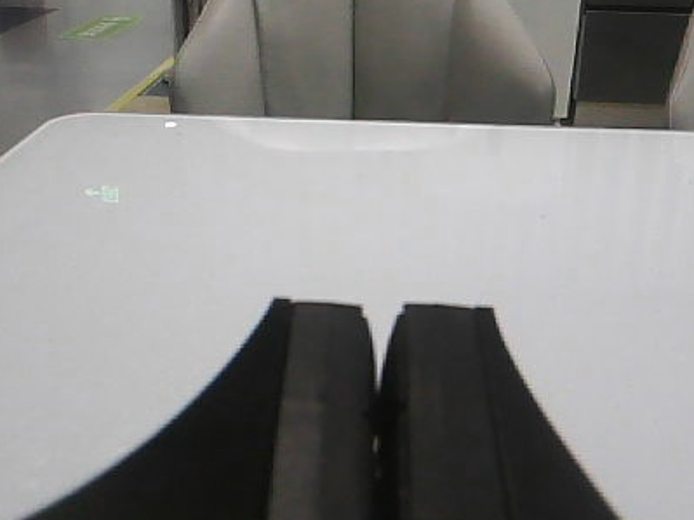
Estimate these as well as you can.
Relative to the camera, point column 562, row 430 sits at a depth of 0.427 m.
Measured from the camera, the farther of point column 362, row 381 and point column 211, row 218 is point column 211, row 218.
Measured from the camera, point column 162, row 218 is 0.662 m away.
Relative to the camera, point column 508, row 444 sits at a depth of 0.086 m.
